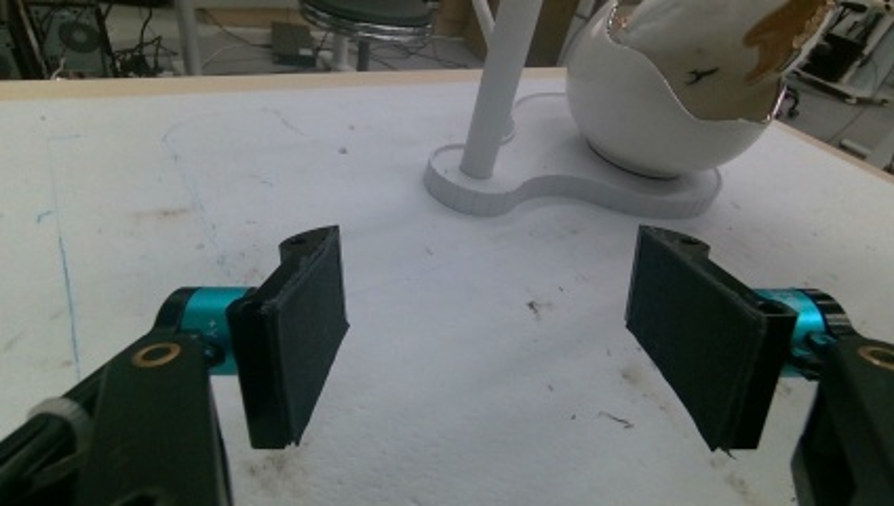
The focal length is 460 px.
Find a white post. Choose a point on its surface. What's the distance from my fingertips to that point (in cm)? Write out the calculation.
Where the fingertips would meet: pixel (486, 283), depth ≈ 11.4 cm
White post: pixel (488, 112), depth ≈ 25.1 cm
Forward = object depth - fingertip depth = 25.1 - 11.4 = 13.7 cm
Right of the fingertips ≈ 1.3 cm
Down from the fingertips ≈ -8.5 cm
Total distance = √(forward² + right² + down²) = √(13.7² + 1.3² + (-8.5)²) = 16.2 cm
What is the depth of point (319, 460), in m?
0.14
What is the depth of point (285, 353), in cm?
7.5
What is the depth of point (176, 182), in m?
0.23
